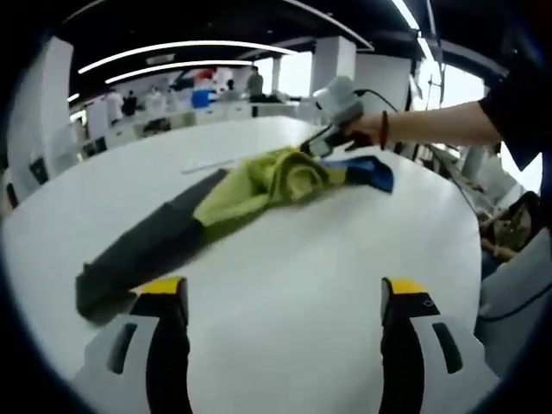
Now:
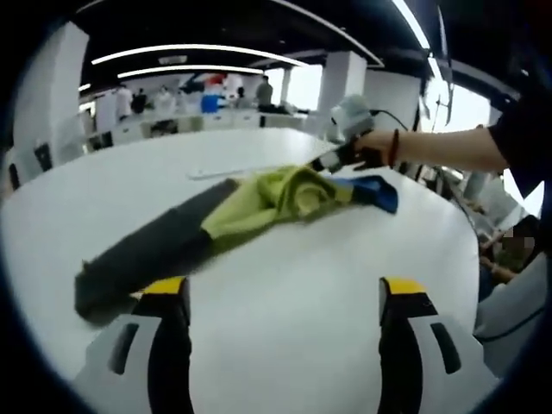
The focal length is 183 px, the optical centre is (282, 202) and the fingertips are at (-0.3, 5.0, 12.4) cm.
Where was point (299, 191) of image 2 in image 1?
[291, 174]
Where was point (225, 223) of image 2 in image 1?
[217, 210]
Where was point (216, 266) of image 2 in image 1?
[210, 255]
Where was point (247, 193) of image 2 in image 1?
[239, 179]
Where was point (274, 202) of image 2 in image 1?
[267, 187]
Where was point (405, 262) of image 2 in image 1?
[404, 243]
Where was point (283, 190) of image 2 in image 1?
[274, 174]
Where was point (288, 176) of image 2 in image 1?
[279, 160]
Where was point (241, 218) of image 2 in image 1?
[233, 204]
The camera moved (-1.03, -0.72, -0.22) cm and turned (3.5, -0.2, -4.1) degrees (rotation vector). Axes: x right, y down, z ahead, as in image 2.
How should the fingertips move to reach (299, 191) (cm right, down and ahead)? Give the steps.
Match in image 1: (291, 174)
Lens distortion: small
With the camera's turn undone = (291, 174) rotated by (-3.5, 0.2, 4.1) degrees = (293, 186)
Parallax in x = 293 - 299 = -6 px, too small to triangulate
Estimated depth ≈ 28.2 cm
Right of the camera = (x - centre x) × depth / focal length = (299 - 282) × 28.2 / 183 = 2.6 cm
Down from the camera = (y - centre y) × depth / focal length = (191 - 202) × 28.2 / 183 = -1.7 cm
From the fingertips = (right, down, depth) - fingertips = (2.6, -1.7, 28.2) - (-0.3, 5.0, 12.4) = (2.9, -6.7, 15.8) cm
Between the fingers? no
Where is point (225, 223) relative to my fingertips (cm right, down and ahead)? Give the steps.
Match in image 1: (217, 210)
Lens distortion: small
With the camera's turn undone = (217, 210) rotated by (-3.5, 0.2, 4.1) degrees = (217, 217)
Parallax in x = 217 - 225 = -8 px, too small to triangulate
Estimated depth ≈ 21.5 cm
Right of the camera ≈ -7.0 cm
Down from the camera ≈ 2.7 cm
From the fingertips = (right, down, depth) - fingertips = (-7.0, 2.7, 21.5) - (-0.3, 5.0, 12.4) = (-6.7, -2.3, 9.1) cm
Between the fingers? no
